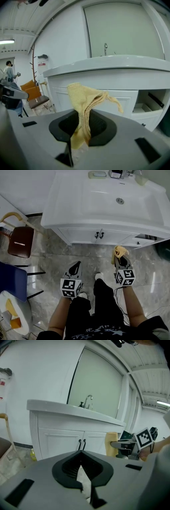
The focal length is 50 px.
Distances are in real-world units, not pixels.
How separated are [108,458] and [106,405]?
1352mm

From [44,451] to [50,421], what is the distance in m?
0.218

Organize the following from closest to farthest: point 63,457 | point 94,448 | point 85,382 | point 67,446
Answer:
point 63,457 < point 67,446 < point 94,448 < point 85,382

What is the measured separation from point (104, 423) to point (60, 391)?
27.31 inches

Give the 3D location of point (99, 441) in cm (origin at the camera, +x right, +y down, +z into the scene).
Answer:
(14.0, 15.7, 46.3)

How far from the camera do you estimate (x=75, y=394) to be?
804 millimetres

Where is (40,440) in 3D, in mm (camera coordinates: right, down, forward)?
(-258, 93, 225)

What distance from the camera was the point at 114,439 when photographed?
0.232 m

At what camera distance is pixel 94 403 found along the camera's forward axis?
3.352ft

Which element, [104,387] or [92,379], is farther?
[104,387]

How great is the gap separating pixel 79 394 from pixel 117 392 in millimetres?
1278

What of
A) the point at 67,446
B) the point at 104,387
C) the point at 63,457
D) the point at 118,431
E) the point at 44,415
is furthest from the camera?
the point at 104,387

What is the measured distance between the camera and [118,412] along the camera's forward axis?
1501 millimetres

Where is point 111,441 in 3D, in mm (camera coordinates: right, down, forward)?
(141, 87, 243)

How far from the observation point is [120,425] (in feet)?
1.804

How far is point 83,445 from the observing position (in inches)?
14.89

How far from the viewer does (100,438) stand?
0.452m

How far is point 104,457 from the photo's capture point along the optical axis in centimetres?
7.7

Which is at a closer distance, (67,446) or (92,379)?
(67,446)

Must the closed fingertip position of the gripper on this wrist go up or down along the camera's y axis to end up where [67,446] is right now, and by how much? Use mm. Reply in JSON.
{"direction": "down", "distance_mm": 98}

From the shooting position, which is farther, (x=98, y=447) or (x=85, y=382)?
(x=85, y=382)

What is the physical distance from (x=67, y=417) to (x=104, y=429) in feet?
1.074

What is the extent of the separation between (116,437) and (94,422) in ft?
0.575

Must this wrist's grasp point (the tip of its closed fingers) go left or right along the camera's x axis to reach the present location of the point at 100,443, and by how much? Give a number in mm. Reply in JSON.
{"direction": "right", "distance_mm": 160}

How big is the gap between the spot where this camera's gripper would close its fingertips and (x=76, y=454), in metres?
0.026

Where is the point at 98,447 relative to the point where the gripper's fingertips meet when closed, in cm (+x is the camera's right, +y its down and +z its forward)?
(14.1, 18.1, 38.0)

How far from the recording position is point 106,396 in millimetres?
1111
